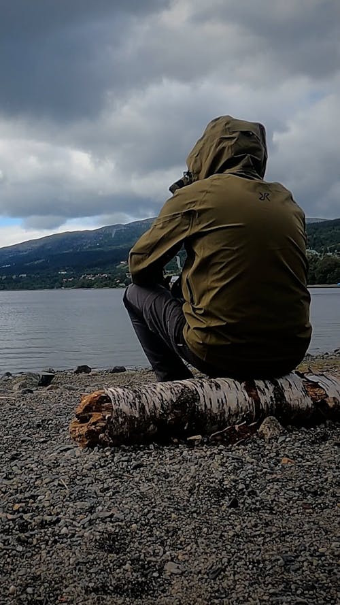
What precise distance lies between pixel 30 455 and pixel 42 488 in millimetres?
774

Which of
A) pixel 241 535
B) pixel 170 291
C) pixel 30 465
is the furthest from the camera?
pixel 170 291

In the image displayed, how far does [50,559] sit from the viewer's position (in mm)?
2639

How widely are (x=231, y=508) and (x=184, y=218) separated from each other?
6.80 feet

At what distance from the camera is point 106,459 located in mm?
3883

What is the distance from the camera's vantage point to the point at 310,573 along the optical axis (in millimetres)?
2432

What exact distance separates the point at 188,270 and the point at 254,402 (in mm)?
1154

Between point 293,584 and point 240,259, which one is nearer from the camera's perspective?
point 293,584

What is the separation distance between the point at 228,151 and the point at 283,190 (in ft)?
1.72

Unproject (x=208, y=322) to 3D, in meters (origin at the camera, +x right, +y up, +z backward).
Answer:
(0.29, -0.15, -4.11)

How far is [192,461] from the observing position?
149 inches

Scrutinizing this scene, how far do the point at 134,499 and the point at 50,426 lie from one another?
214 centimetres

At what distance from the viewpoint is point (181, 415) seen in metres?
4.17

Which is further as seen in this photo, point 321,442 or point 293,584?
point 321,442

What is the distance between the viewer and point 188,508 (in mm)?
3143

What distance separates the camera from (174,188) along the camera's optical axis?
4.58 metres

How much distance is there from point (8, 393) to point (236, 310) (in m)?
5.48

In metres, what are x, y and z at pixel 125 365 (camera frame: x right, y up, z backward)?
(-1.39, -1.95, -17.25)

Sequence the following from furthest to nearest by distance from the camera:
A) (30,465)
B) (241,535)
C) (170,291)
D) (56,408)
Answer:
(56,408) > (170,291) > (30,465) > (241,535)

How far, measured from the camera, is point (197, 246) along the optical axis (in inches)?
163

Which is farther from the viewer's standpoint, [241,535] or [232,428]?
[232,428]

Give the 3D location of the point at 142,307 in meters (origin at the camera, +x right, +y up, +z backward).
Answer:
(-0.26, -0.05, -5.12)

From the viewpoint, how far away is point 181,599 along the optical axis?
7.51 ft
